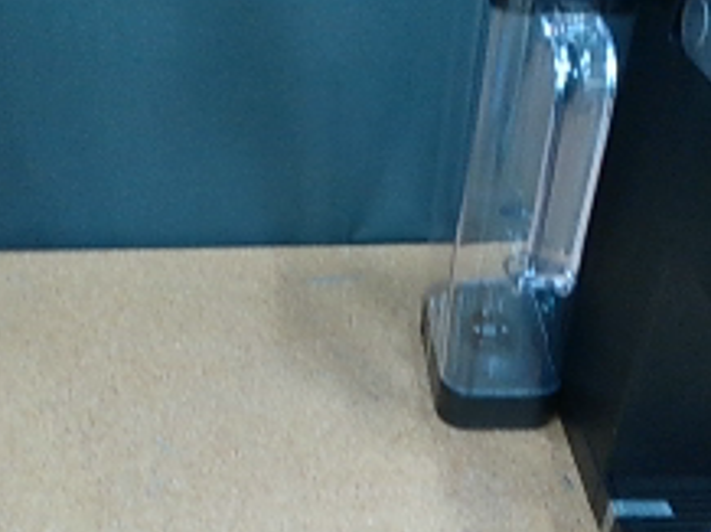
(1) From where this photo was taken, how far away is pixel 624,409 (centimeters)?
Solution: 53.5 centimeters
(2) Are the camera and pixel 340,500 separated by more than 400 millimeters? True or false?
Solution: true
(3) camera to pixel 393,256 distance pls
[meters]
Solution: 0.783 meters
